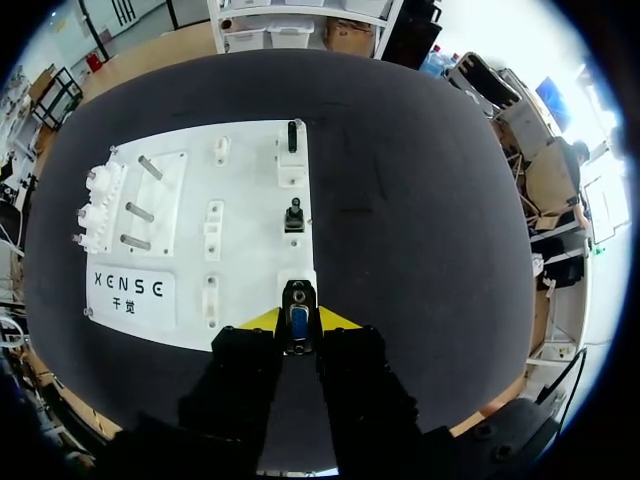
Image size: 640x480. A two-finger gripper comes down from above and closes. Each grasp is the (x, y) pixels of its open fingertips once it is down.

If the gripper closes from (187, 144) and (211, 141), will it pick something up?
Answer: No

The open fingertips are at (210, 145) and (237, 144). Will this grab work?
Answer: Yes

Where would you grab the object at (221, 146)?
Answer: [[209, 150], [236, 149]]

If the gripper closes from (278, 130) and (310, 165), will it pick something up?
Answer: Yes

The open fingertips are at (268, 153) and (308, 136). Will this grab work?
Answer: Yes

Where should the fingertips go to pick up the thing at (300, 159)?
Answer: [[270, 145], [313, 146]]

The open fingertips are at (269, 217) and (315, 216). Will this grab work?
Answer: Yes

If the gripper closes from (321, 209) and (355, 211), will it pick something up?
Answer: No

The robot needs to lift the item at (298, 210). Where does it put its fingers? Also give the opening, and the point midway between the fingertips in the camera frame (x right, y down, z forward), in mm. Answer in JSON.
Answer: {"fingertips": [[271, 221], [313, 220]], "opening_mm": 38, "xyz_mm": [-14, -11, 192]}

